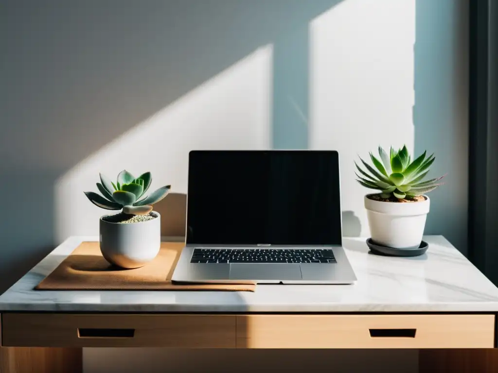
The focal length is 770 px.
How far back from the lens is the gray saucer at pixel (397, 251)?
[a] 5.0 ft
[b] 2.4 ft
[c] 10.3 ft
[d] 21.3 ft
a

Judge whether the laptop at pixel (263, 219) lies more than 10 ft away from the camera.
[a] No
[b] Yes
a

Compute the depth of the cork mat at pixel (118, 278) in camera coordinates.
[a] 4.7 ft
[b] 2.9 ft
[c] 1.8 ft
[d] 1.1 ft
a

What is the depth value of the laptop keyboard?
[a] 7.0 ft
[b] 5.0 ft
b

